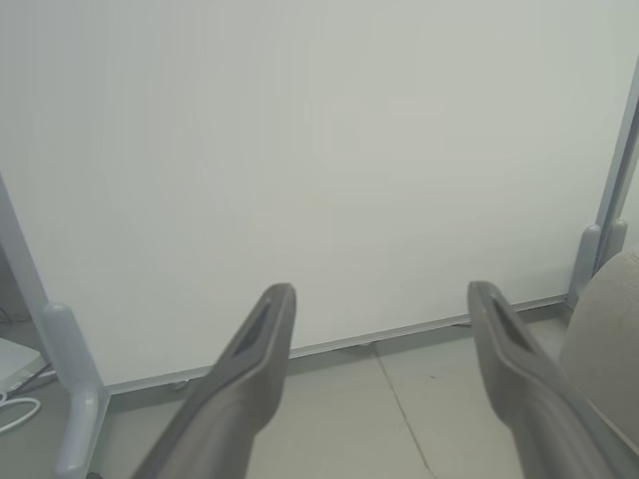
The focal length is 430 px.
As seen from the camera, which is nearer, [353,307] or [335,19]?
[335,19]

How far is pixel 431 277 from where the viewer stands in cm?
78.0

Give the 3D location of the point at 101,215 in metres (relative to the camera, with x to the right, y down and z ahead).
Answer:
(-0.284, -0.031, 0.618)

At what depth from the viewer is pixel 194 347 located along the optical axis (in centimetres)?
73.6

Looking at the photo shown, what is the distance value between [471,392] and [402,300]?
8.36 inches

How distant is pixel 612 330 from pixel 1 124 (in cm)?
78.6

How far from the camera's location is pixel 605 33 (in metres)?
0.645

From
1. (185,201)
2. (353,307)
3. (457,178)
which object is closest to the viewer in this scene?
(185,201)

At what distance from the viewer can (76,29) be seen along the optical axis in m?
0.525

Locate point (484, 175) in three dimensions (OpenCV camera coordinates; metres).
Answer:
(0.281, -0.110, 0.711)

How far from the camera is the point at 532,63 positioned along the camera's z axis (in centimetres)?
64.4

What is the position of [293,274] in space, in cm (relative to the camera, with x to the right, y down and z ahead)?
(-4.0, 5.7, 71.3)

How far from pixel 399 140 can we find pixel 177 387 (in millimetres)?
598

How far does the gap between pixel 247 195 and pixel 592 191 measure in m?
0.646

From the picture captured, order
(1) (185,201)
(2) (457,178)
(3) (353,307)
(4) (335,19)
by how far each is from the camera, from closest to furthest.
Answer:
(4) (335,19) → (1) (185,201) → (2) (457,178) → (3) (353,307)

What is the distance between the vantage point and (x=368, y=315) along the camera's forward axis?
2.580ft

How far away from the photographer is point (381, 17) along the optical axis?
22.73 inches

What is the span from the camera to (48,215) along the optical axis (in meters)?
0.604

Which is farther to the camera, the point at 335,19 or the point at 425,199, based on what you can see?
the point at 425,199

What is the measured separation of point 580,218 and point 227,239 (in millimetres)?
668

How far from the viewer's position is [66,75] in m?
0.543

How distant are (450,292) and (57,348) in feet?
2.125

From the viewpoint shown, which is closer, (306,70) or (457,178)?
(306,70)
